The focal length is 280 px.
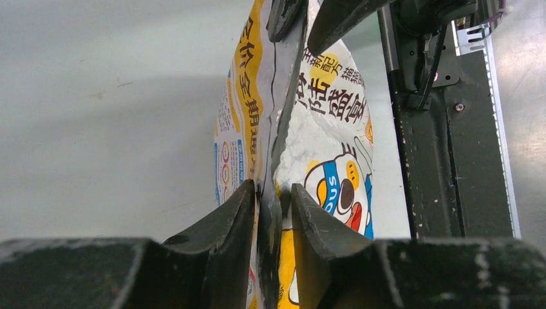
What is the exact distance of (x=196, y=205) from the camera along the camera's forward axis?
415 millimetres

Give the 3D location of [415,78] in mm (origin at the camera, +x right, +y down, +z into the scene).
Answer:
(187, -102, 365)

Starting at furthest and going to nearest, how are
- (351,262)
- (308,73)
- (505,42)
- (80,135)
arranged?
1. (80,135)
2. (505,42)
3. (308,73)
4. (351,262)

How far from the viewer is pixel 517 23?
357 mm

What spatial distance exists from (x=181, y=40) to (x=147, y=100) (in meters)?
0.10

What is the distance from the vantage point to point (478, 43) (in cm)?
36.3

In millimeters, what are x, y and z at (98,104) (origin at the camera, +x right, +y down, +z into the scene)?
(-278, -80, 434)

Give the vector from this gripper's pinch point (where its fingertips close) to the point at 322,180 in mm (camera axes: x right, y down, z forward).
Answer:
(32, -2, 24)

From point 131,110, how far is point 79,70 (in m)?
0.11

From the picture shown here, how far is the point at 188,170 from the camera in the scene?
1.365ft

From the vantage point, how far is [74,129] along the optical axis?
440 millimetres

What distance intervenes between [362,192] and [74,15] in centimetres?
51.4

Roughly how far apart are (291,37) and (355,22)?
0.03 metres

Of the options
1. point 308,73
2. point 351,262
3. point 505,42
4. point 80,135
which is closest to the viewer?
point 351,262

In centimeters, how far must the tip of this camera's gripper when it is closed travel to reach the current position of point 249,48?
8.0

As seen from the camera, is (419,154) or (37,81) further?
(37,81)

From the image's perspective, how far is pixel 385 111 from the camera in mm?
381

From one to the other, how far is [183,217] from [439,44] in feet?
1.36

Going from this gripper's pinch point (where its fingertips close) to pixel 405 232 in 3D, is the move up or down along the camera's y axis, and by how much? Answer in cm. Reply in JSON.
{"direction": "down", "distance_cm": 8.9}

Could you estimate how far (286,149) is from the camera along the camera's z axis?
150 mm

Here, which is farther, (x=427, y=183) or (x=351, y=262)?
(x=427, y=183)

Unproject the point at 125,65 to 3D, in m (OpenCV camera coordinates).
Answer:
(-0.232, -0.139, 0.427)

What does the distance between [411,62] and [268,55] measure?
0.30 meters

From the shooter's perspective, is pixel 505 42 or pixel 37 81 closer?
pixel 505 42

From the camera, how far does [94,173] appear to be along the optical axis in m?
0.44

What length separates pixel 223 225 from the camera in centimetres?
8.7

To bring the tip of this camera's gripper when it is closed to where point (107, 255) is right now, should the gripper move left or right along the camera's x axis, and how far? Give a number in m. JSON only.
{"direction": "left", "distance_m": 0.018}
